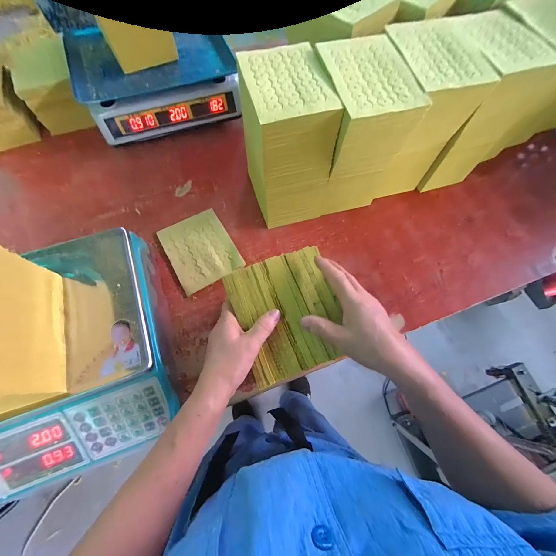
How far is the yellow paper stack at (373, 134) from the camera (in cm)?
45.1
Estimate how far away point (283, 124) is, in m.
0.38
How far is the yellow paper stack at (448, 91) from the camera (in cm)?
45.1
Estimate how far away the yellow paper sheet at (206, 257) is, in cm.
48.1
